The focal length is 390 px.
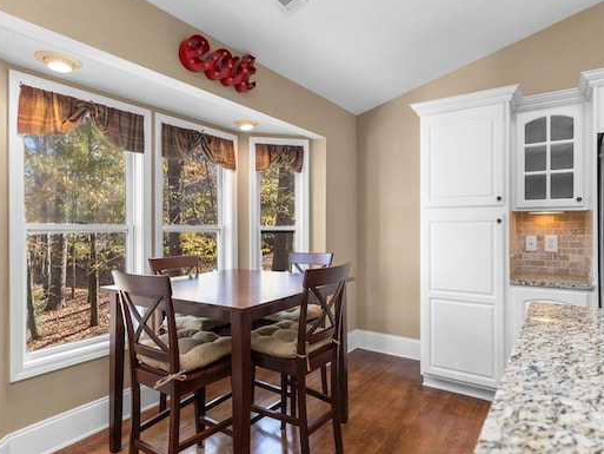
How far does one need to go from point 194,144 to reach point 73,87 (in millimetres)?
953

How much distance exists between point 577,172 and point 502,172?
21.5 inches

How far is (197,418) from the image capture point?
7.35 ft

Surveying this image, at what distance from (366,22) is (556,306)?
2.14m

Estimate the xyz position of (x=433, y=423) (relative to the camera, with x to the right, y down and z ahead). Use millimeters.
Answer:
(859, 1281, 2522)

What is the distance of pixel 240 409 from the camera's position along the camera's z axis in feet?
5.79

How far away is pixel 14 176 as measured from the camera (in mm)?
2207

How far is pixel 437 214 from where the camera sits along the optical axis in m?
3.08

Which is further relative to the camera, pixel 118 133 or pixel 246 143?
pixel 246 143

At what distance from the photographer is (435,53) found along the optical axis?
10.5ft

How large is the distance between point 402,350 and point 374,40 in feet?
9.10

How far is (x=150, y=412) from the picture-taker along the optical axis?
2734 millimetres

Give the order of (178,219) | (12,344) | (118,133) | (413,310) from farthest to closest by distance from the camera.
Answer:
(413,310)
(178,219)
(118,133)
(12,344)

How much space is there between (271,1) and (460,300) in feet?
7.91

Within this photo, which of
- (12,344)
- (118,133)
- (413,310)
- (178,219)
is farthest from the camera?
(413,310)

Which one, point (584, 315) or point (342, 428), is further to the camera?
point (342, 428)

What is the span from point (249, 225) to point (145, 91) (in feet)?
4.77

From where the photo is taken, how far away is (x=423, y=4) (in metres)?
2.56

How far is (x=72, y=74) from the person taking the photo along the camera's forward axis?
2.35 m

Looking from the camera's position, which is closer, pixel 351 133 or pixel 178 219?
pixel 178 219

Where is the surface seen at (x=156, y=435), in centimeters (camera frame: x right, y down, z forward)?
(-90, 129, 242)

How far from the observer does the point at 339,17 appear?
102 inches

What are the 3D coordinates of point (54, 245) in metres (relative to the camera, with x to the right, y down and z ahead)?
(-1.54, 0.12, 2.47)
